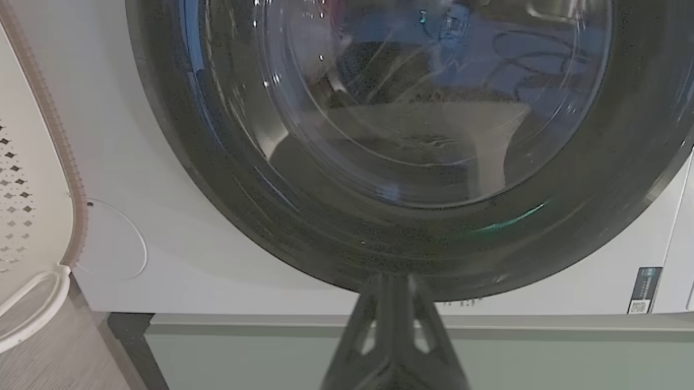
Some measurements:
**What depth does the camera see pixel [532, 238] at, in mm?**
467 mm.

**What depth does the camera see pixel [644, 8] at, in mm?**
383 mm.

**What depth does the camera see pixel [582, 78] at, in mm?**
421 mm.

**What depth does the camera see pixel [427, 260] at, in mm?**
500 mm.

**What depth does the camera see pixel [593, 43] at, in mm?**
408 mm.

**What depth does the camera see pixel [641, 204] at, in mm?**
431 mm.

